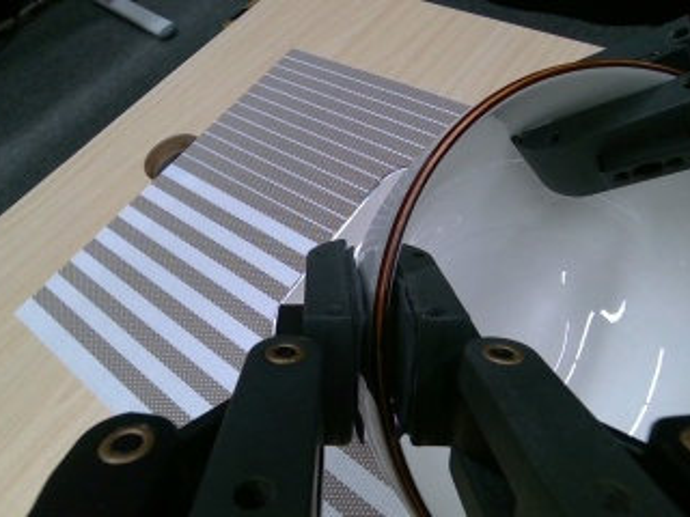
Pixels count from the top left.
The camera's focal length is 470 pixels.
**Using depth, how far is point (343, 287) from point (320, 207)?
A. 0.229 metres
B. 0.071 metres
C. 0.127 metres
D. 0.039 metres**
A. 0.229 metres

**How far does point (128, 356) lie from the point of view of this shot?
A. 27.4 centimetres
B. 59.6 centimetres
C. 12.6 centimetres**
A. 27.4 centimetres

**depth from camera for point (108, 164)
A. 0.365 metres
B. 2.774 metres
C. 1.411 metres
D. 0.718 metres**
A. 0.365 metres

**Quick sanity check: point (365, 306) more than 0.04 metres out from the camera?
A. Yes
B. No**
A. Yes

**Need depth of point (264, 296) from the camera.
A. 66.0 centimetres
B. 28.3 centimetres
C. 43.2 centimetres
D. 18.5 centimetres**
B. 28.3 centimetres

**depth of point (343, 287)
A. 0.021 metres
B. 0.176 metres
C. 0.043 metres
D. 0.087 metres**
D. 0.087 metres

